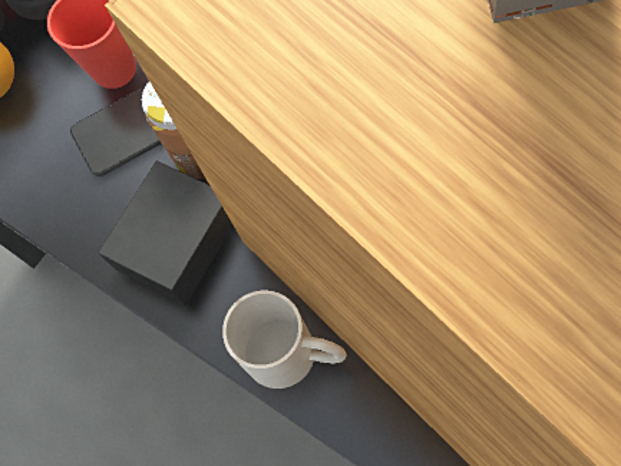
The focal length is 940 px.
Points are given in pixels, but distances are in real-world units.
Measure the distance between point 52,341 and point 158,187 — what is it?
89.3 centimetres

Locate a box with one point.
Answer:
(168, 233)

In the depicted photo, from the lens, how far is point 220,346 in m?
0.940

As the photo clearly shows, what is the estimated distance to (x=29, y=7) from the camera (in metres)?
1.066

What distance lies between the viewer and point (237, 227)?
0.912 m

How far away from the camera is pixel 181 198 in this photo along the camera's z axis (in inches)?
36.87

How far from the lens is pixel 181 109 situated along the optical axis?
2.081 feet

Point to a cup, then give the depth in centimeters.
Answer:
(86, 26), 102.1 centimeters

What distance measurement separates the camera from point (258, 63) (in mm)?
539

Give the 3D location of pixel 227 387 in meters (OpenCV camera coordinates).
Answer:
(-0.145, 0.272, 1.675)

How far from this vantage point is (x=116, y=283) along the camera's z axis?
38.41 inches

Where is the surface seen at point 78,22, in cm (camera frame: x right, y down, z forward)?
(-24.4, -22.3, 100.9)

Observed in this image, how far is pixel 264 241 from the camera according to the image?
82.5 centimetres
